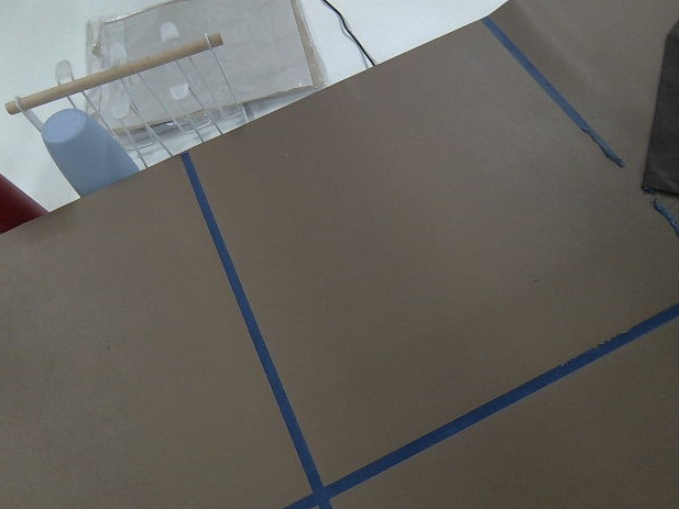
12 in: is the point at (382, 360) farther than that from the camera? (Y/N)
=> Y
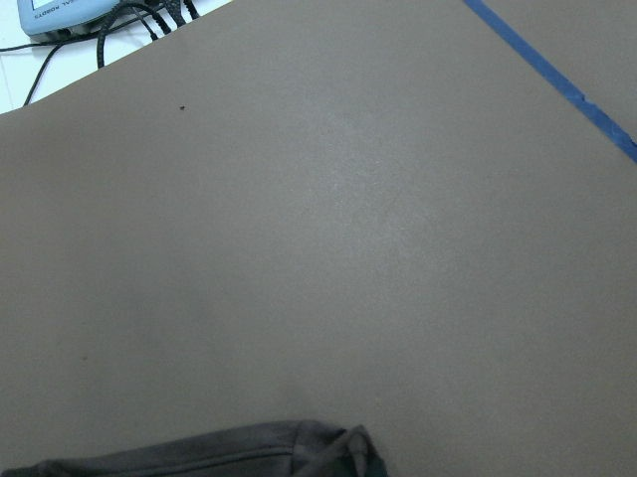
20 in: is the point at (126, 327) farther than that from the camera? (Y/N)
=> N
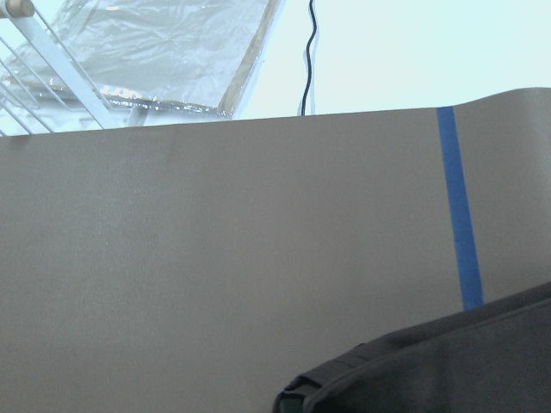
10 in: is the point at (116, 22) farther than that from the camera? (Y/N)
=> Y
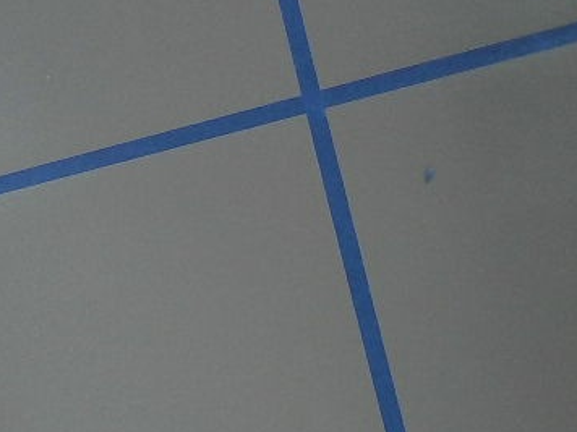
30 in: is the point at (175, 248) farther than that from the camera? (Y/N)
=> N
